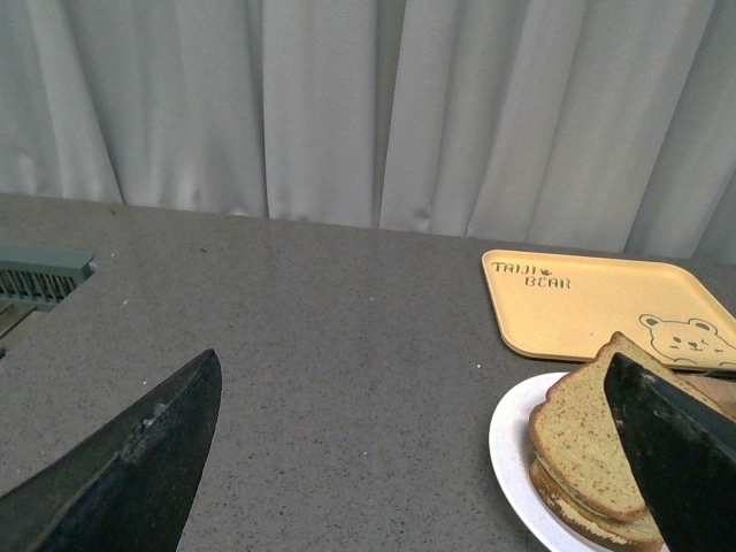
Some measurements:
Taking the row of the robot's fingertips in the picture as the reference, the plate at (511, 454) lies below it.
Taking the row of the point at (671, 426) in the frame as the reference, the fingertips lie above it.
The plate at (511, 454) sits 14.7 in from the camera.
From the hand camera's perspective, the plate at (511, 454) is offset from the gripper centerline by 9.5 in down.
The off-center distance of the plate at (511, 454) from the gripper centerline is 4.2 in to the right.
